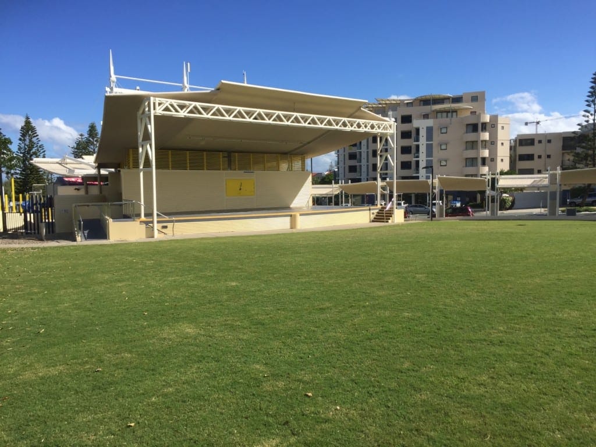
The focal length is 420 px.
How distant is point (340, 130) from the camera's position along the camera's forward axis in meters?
23.3

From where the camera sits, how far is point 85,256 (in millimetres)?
12375

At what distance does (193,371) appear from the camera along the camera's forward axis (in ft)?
13.5

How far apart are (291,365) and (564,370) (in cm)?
253

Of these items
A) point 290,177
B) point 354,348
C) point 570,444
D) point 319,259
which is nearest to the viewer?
point 570,444

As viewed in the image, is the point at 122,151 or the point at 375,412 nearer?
the point at 375,412

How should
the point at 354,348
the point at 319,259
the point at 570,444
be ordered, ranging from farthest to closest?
1. the point at 319,259
2. the point at 354,348
3. the point at 570,444

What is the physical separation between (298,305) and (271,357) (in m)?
1.95

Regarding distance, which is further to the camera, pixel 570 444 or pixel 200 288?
pixel 200 288

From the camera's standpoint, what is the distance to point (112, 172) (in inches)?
1395

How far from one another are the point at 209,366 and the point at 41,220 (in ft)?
69.3

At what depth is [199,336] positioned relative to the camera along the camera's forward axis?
5.09 m

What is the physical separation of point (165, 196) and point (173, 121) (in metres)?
6.65

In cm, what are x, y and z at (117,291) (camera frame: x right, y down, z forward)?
(-324, 122, 760)

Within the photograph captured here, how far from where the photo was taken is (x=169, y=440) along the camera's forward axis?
3.01 m

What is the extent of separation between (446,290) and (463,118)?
67380 mm

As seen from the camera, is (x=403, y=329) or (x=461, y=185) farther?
(x=461, y=185)

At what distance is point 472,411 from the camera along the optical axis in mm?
3271

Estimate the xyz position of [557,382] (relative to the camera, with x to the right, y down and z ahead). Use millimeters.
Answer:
(2261, 1380, 3684)

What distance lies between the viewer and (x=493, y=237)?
51.8 feet

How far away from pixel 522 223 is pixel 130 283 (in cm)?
2348

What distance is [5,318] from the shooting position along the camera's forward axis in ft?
19.8

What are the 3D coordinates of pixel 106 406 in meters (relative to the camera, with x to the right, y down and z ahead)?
(-1.57, 1.50, 3.48)
